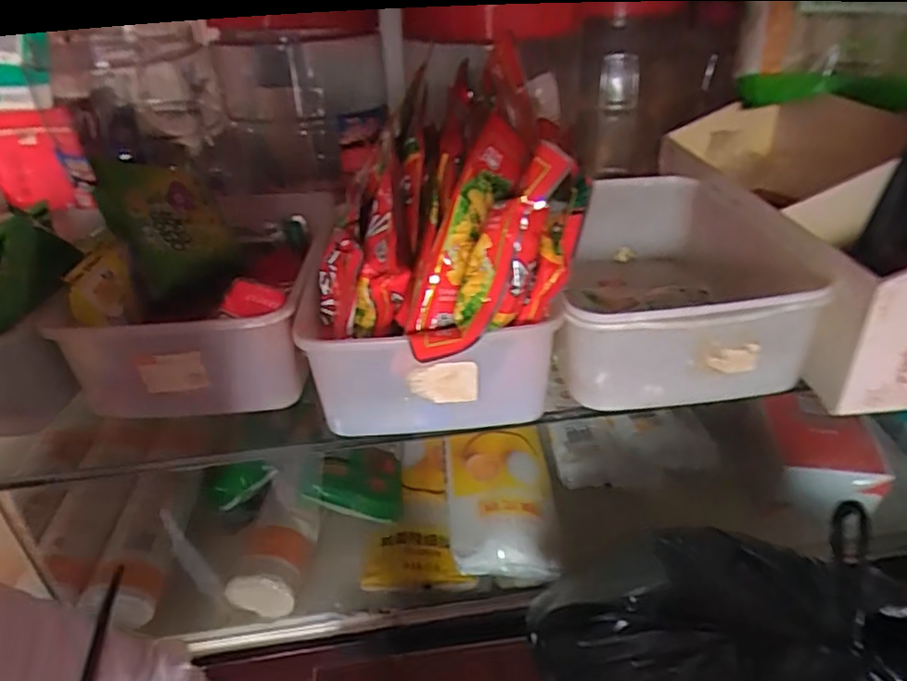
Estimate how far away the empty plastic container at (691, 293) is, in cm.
63.3
